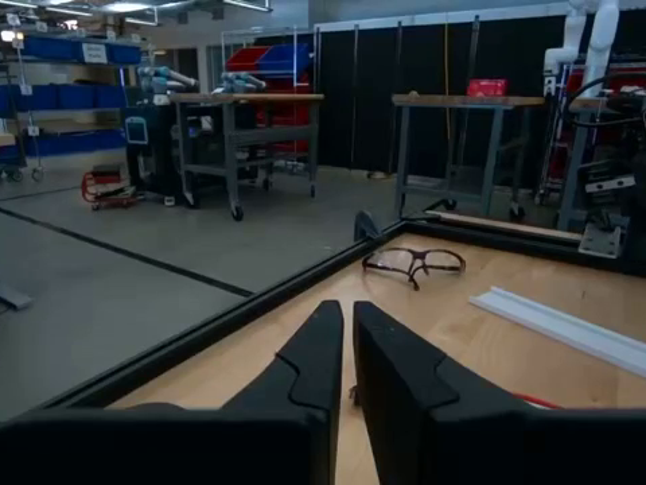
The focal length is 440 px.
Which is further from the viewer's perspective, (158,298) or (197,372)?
(158,298)

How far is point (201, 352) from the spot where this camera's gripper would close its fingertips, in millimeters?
346

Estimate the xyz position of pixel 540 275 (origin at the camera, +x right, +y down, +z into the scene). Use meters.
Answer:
(0.313, 0.048, 0.633)

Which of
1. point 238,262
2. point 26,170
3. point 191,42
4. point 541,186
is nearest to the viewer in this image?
point 238,262

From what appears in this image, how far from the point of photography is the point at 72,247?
9.550 feet

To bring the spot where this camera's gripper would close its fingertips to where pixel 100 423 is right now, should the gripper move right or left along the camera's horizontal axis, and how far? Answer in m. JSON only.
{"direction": "left", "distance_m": 0.025}

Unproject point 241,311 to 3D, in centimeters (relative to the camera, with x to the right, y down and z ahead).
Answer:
(-8.9, 7.6, 47.3)

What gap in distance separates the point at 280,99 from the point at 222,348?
12.343 ft

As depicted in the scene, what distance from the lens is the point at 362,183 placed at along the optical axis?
486.9cm

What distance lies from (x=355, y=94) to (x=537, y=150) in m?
2.197

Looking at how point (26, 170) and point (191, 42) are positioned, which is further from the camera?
point (191, 42)

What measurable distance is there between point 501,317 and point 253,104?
13.355 feet

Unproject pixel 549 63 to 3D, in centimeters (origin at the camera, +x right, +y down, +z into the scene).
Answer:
(129.9, -102.2, 252.4)

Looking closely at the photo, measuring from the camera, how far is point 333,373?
0.070 metres

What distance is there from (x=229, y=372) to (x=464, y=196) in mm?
2970

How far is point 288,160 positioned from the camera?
496.4 cm

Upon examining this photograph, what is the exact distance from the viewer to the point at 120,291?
2.286m

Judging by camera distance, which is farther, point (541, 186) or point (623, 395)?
point (541, 186)

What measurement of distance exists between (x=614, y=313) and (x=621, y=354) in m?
0.112

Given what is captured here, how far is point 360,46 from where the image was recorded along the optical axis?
481.4 cm

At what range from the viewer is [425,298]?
0.552 m

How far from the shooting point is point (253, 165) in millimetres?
4221

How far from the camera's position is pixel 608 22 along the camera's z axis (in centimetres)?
226.6

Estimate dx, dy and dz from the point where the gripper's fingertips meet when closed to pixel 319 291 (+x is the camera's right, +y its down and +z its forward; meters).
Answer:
(-0.012, 0.044, 0.456)

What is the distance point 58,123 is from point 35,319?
3.555m

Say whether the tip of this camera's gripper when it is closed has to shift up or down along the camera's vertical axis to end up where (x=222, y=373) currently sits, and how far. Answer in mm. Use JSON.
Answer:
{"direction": "down", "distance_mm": 99}

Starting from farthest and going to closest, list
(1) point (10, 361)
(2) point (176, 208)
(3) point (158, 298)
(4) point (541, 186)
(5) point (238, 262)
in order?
(2) point (176, 208), (4) point (541, 186), (5) point (238, 262), (3) point (158, 298), (1) point (10, 361)
